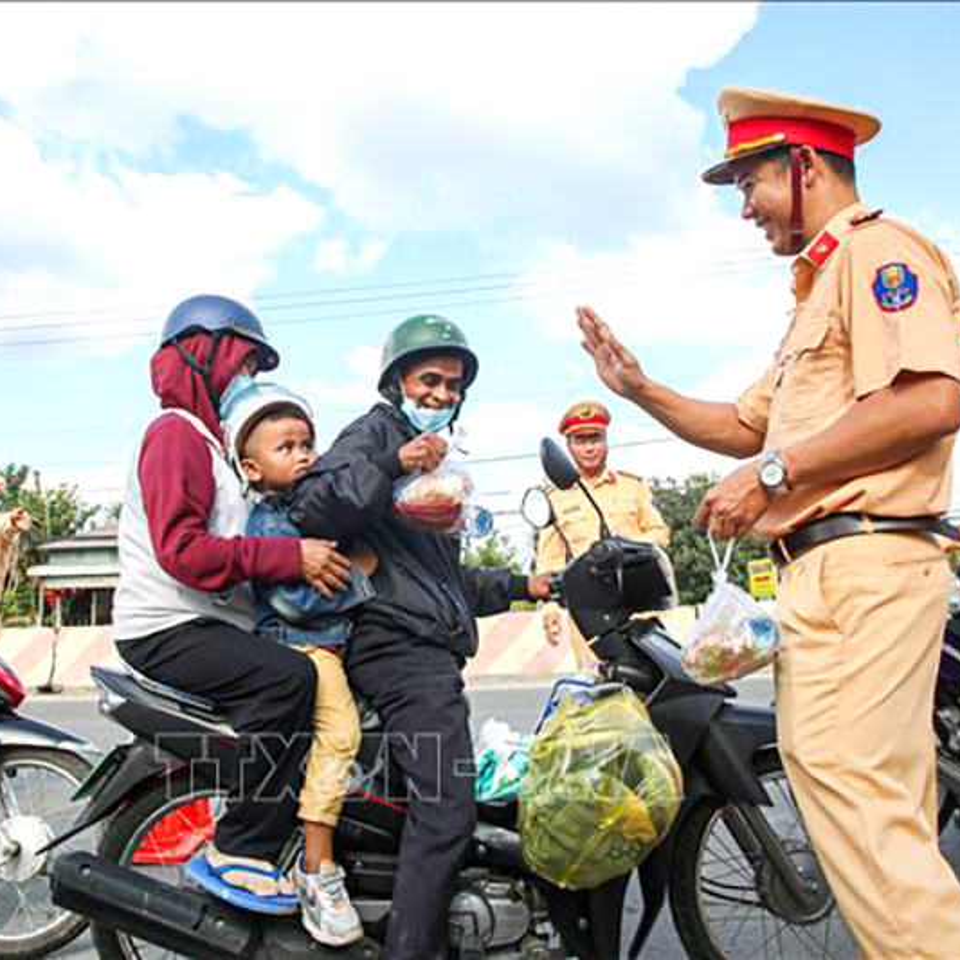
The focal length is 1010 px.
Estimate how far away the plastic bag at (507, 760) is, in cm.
290.2
